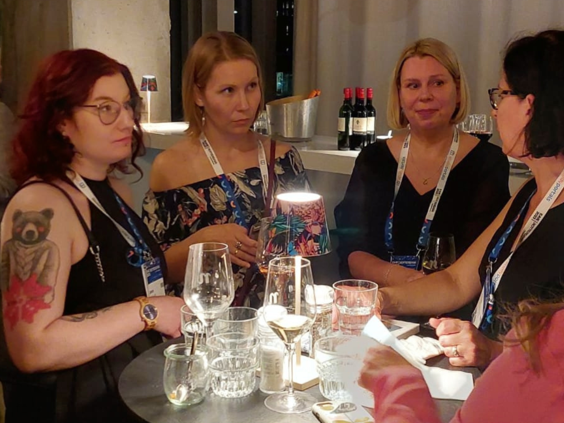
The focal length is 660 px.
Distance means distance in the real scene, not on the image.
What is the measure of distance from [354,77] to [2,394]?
249cm

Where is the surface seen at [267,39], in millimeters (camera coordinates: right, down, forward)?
(-92, -1112, 4294)

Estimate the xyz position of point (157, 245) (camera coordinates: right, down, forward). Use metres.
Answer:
(-0.35, 0.10, 1.90)

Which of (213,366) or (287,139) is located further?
(287,139)

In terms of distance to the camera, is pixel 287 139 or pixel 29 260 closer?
pixel 29 260

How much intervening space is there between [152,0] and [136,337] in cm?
320

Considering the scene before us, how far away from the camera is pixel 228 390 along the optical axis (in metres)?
1.36

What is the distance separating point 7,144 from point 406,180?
1853 mm

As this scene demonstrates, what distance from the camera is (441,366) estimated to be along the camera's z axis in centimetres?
150

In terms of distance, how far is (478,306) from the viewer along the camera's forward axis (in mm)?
1857

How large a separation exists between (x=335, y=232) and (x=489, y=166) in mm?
702

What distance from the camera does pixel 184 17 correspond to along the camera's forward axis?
4599mm

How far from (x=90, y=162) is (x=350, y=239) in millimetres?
1160

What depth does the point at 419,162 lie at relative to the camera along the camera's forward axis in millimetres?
2523

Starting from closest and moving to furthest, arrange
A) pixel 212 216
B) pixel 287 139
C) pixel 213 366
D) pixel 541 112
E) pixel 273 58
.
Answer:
pixel 213 366 < pixel 541 112 < pixel 212 216 < pixel 287 139 < pixel 273 58

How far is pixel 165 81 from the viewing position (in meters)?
4.51

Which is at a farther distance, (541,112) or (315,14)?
(315,14)

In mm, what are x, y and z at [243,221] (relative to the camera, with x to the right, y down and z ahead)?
(-135, 34, 2317)

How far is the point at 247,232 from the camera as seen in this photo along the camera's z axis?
2232 millimetres

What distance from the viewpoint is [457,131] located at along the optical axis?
8.27 ft

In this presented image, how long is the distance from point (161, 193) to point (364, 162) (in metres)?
0.82

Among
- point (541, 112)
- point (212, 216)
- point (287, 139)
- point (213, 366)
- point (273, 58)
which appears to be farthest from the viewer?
point (273, 58)

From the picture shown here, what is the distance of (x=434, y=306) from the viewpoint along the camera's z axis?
1.94 m
